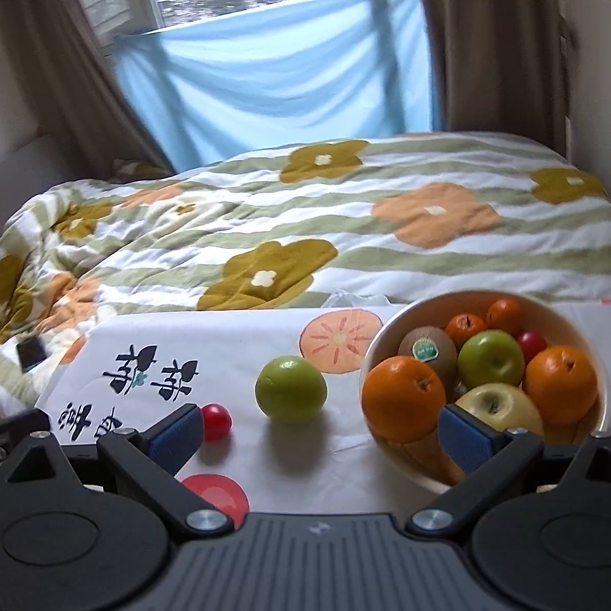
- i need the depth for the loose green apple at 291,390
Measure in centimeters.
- 28.6 cm.
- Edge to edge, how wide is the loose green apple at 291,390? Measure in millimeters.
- 56 mm.
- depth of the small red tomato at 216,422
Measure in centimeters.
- 30.2 cm.
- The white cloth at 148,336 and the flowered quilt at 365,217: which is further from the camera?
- The flowered quilt.
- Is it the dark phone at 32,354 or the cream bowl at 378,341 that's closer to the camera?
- The cream bowl.
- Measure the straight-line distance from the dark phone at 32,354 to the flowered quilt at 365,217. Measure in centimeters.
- 88.9 cm.
